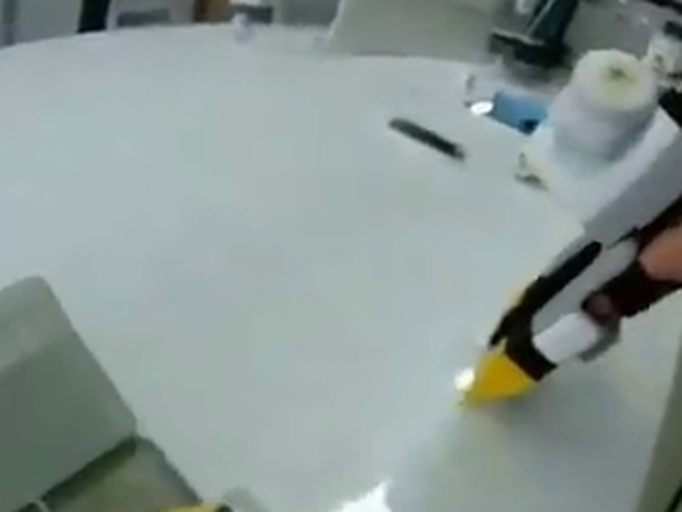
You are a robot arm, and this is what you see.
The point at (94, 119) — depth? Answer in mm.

522

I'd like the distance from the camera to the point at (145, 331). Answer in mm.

281

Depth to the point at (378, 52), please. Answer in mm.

1135

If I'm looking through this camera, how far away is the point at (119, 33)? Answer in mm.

931

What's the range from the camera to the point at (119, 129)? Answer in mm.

512

